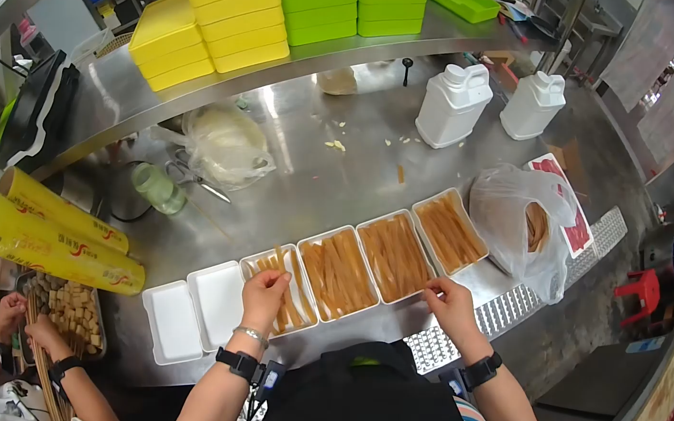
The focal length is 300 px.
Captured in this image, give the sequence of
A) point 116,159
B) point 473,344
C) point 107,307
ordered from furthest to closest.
point 116,159
point 107,307
point 473,344

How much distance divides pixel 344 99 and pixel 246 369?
67.5 centimetres

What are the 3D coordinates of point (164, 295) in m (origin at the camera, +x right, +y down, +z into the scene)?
(-0.356, 0.182, 0.521)

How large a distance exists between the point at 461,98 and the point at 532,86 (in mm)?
226

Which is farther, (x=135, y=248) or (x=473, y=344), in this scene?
(x=135, y=248)

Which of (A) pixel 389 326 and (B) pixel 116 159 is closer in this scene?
(A) pixel 389 326

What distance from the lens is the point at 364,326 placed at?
1.761 ft

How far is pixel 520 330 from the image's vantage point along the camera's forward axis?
1.184 metres

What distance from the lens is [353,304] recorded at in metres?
0.536

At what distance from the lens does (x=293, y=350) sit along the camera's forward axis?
524 mm

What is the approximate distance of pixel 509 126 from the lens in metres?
0.666

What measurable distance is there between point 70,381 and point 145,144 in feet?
2.114

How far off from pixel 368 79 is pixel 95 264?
0.842 meters

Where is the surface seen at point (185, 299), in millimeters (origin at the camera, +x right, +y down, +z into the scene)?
(-299, 180, 514)

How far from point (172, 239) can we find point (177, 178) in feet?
0.515

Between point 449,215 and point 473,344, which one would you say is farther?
point 449,215

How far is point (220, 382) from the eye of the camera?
1.062 feet

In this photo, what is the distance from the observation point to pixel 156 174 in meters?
0.503

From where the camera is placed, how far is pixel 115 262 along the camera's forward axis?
45.4cm

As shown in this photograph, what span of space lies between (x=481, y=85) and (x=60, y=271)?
88.1 cm

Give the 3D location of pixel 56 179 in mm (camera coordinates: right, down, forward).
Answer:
(-641, -73, 442)

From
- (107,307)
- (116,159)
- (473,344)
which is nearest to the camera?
(473,344)

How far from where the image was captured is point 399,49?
478mm
